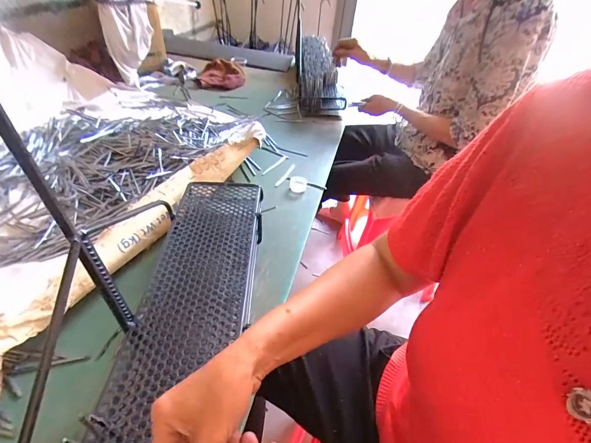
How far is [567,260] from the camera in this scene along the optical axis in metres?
0.186

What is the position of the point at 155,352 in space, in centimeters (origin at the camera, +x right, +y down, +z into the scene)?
(-16.6, 15.6, 36.7)

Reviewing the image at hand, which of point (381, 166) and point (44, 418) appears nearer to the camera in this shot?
point (44, 418)

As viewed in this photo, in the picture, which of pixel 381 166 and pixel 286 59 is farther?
pixel 286 59

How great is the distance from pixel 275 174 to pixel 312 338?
53.9 cm

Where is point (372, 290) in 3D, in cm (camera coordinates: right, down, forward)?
(8.8, 7.9, 35.5)

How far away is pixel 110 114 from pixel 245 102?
466mm

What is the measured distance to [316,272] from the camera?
1.346 metres

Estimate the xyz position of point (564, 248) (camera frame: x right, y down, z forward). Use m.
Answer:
(0.163, 0.016, 0.187)

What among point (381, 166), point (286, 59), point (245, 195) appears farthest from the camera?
point (286, 59)

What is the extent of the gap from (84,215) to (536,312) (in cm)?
73.7

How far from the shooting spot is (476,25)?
722 millimetres

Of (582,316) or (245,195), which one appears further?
(245,195)

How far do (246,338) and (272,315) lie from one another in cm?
3.5

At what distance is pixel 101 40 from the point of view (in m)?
1.176

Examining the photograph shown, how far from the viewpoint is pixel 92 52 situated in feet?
3.946

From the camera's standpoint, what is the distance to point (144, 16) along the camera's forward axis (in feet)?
3.636

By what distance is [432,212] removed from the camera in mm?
287

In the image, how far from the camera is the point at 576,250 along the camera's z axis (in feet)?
0.598

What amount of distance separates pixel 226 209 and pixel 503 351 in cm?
47.1

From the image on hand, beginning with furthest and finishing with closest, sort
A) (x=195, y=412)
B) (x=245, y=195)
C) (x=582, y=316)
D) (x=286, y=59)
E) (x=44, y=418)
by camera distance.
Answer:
(x=286, y=59), (x=245, y=195), (x=44, y=418), (x=195, y=412), (x=582, y=316)

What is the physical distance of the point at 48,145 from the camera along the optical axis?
80.2 centimetres

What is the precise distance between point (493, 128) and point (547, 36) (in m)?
0.650
